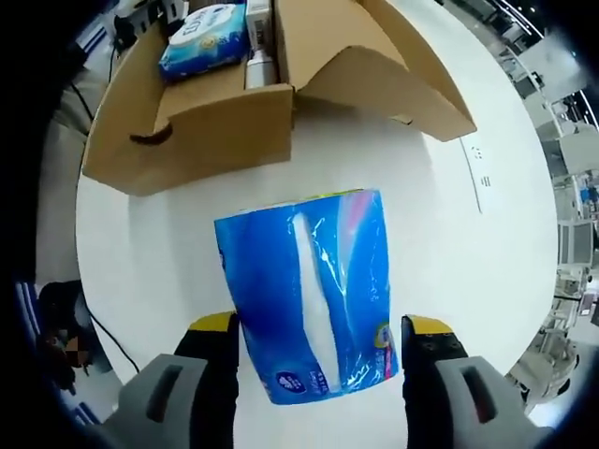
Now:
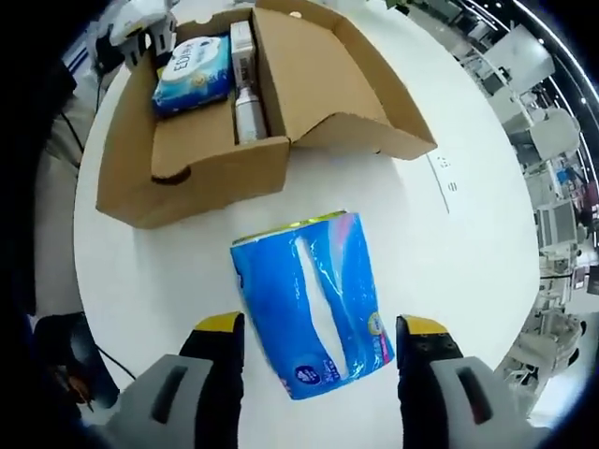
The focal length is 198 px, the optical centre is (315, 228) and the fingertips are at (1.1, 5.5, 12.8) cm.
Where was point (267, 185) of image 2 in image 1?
[270, 150]
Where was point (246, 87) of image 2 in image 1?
[260, 49]
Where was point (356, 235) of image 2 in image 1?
[373, 220]
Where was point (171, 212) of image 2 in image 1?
[162, 178]
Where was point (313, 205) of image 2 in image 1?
[328, 182]
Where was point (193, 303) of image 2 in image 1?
[182, 280]
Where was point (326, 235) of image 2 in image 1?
[334, 215]
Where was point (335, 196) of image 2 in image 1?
[355, 174]
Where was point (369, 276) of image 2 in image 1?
[384, 274]
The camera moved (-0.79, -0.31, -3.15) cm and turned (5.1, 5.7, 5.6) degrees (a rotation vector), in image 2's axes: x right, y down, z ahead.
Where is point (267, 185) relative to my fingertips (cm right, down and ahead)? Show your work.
In image 1: (270, 150)
Lens distortion: small
Without the rotation = (270, 150) rotated by (-5.1, -5.7, -5.6) degrees = (244, 173)
Disparity in x = 244 - 267 = -23 px
Pixels from centre = 244 - 315 = -71 px
Depth = (focal length · move right - pixels from centre · move ahead) / disparity = (198 · (-0.79) - (-71) · (-3.15)) / (-23) = (-156.42 - 223.65) / (-23) = -380.07 / (-23) = 16.5 cm
Right of the camera ≈ -4.2 cm
Down from the camera ≈ -3.7 cm
Offset = (right, down, depth) - fingertips = (-4.2, -3.7, 16.5) - (1.1, 5.5, 12.8) = (-5.3, -9.2, 3.7) cm
Between the fingers? no
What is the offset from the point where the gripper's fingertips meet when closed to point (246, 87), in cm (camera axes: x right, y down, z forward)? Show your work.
In image 1: (260, 49)
Lens distortion: too large to triangulate
Estimated depth ≈ 17.8 cm
Right of the camera ≈ -8.1 cm
Down from the camera ≈ -16.6 cm
Offset = (right, down, depth) - fingertips = (-8.1, -16.6, 17.8) - (1.1, 5.5, 12.8) = (-9.2, -22.1, 5.0) cm
Between the fingers? no
